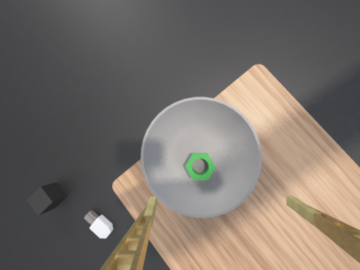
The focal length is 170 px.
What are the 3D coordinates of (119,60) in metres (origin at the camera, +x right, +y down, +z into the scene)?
(-0.090, -0.110, 0.256)

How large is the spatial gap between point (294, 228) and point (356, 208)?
77 mm

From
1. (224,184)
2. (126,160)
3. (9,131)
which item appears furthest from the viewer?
(9,131)

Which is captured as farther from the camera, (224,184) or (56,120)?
(56,120)

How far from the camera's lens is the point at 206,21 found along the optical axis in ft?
0.803

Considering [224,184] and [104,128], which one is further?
[104,128]

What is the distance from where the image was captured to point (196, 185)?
22.7 cm

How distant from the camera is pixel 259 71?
0.232m

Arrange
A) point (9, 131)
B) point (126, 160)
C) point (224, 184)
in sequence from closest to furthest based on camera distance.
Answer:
point (224, 184)
point (126, 160)
point (9, 131)

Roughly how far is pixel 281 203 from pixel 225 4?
277 mm

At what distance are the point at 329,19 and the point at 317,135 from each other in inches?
6.01

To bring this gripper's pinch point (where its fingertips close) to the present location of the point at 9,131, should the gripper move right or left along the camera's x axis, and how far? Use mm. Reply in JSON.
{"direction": "left", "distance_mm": 296}

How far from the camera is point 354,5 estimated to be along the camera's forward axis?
8.83 inches

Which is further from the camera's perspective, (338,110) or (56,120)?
(56,120)

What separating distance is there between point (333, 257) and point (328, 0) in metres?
0.325

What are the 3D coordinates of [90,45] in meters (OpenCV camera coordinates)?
(-0.135, -0.135, 0.262)

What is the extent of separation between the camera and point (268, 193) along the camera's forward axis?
8.75 inches

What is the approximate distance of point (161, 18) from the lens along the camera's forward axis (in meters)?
0.252

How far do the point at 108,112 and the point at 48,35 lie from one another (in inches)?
6.31

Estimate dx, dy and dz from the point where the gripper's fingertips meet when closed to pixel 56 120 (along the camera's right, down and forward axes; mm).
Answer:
(-218, -73, 126)

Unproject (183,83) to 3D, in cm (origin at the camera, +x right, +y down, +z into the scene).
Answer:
(0.5, -7.2, 24.3)

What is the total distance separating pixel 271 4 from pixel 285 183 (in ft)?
0.783

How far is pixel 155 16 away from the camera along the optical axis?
25.3 centimetres

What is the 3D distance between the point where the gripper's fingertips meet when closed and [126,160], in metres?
0.156

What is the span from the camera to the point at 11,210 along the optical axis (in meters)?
0.261

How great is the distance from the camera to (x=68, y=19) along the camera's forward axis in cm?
26.9
